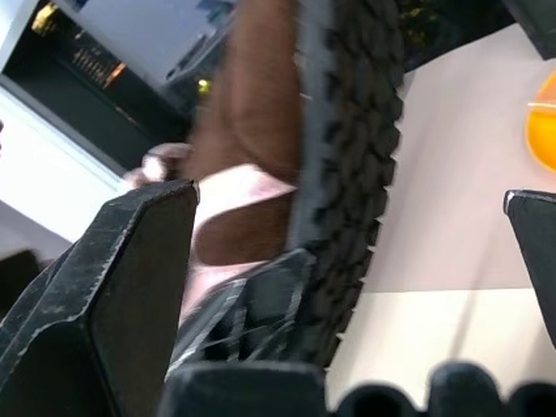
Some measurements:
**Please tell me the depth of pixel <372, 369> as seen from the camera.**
Roughly 41.3 cm.

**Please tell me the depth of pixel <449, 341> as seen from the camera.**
Roughly 37.2 cm.

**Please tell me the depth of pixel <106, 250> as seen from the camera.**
Roughly 6.8 cm.

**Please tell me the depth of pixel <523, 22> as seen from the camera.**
Roughly 46.9 cm.

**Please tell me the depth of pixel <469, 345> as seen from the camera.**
Roughly 35.6 cm.

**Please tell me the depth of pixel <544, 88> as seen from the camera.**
Roughly 44.5 cm.

